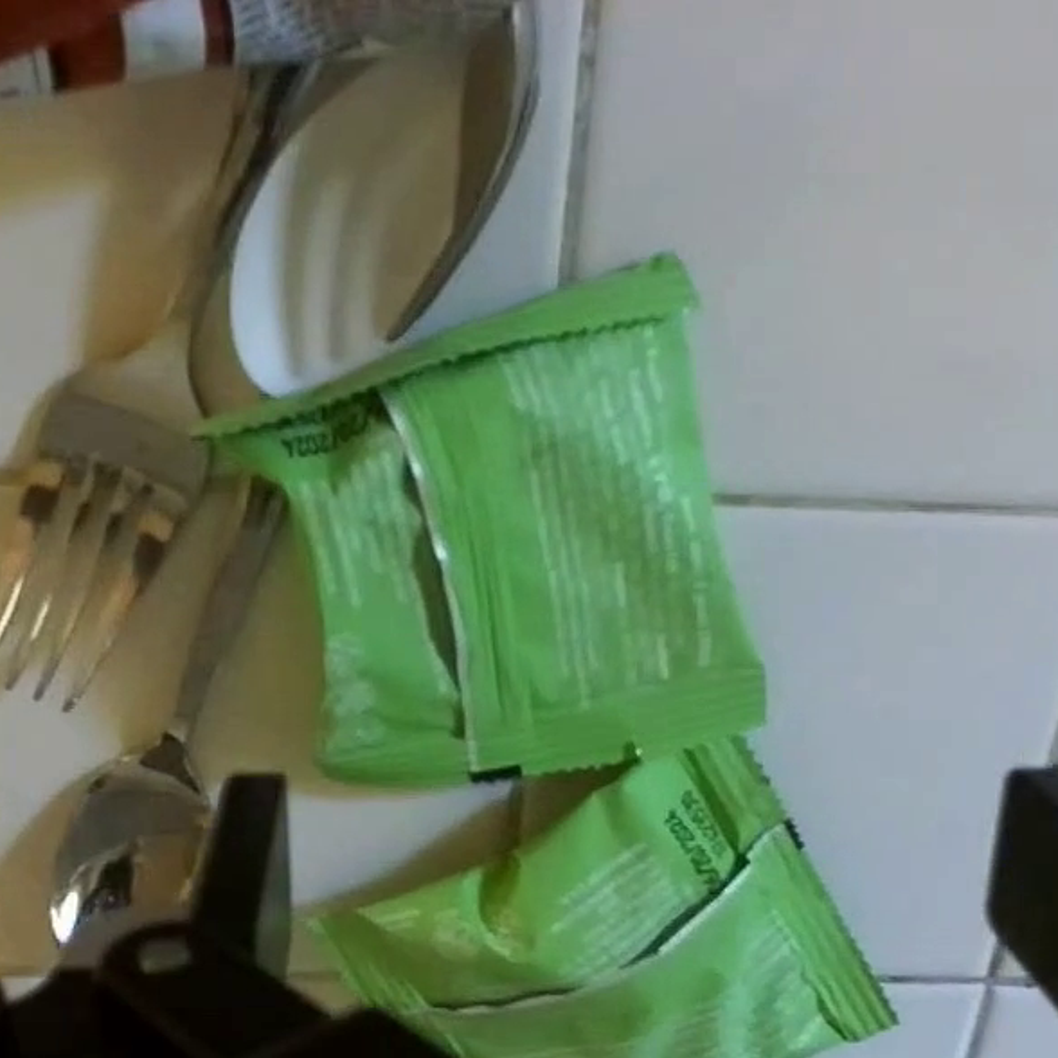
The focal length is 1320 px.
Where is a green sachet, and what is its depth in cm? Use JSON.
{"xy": [571, 614], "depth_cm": 22.9}
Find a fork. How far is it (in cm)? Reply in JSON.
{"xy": [114, 470], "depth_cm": 23.5}
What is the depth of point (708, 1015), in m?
0.278
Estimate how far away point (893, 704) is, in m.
0.268
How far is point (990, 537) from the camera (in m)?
0.253
